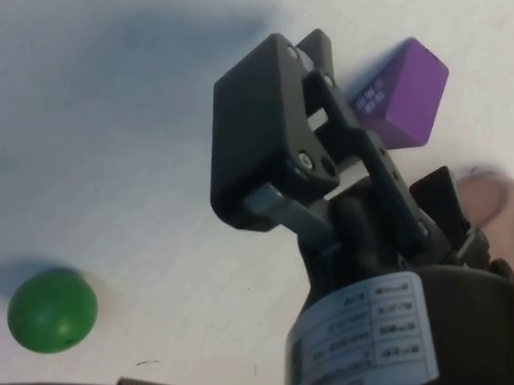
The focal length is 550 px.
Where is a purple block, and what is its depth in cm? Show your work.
Pixel: (395, 106)
Edge pixels: (379, 72), (433, 122)
Size in pixels = sqrt((433 - 379)**2 + (122 - 72)**2) = 74 px
Actual size ~ 3.5 cm
Distance = focal length * actual size / size in pixels = 550 * 3.5 / 74 = 26.0 cm
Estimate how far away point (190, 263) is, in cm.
32.5
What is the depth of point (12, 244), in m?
0.294
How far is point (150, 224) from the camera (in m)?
0.301
